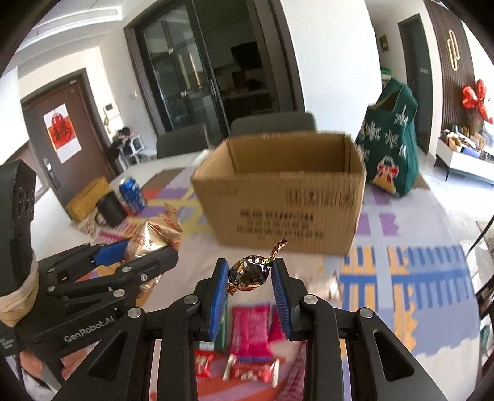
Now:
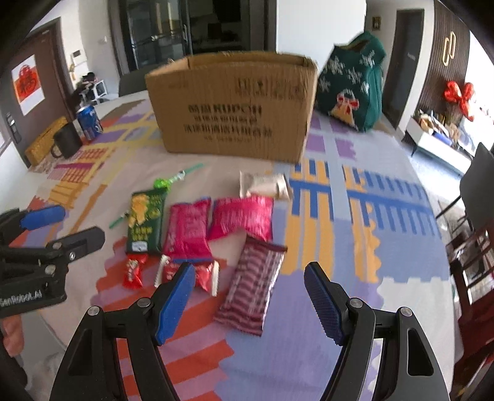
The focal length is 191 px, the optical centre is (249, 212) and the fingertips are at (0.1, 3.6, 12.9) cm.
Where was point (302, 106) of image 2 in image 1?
[351, 210]
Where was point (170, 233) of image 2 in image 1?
[235, 336]
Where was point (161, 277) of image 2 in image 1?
[229, 373]
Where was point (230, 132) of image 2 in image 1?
[283, 234]
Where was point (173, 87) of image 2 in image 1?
[222, 193]
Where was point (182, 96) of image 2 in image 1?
[233, 202]
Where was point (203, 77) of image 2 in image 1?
[253, 187]
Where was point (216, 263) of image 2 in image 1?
[277, 362]
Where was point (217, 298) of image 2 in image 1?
[277, 388]
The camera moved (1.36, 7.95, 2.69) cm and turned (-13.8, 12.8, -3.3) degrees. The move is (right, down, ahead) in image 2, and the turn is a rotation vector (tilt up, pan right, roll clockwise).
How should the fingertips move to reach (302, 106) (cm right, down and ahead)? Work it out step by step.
In image 1: (351, 210)
Lens distortion: too large to triangulate
Depth by eye ≈ 19.6 cm
Right of the camera ≈ 6.2 cm
Down from the camera ≈ -12.6 cm
From the fingertips = (right, down, depth) − fingertips = (6.2, -12.6, 19.6) − (0.1, 3.6, 12.9) = (6.1, -16.2, 6.7) cm
Between the fingers? no
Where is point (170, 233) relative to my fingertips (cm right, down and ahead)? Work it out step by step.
In image 1: (235, 336)
Lens distortion: too large to triangulate
Depth by eye ≈ 19.7 cm
Right of the camera ≈ -8.8 cm
Down from the camera ≈ 2.4 cm
From the fingertips = (right, down, depth) − fingertips = (-8.8, 2.4, 19.7) − (0.1, 3.6, 12.9) = (-8.9, -1.2, 6.8) cm
Between the fingers? no
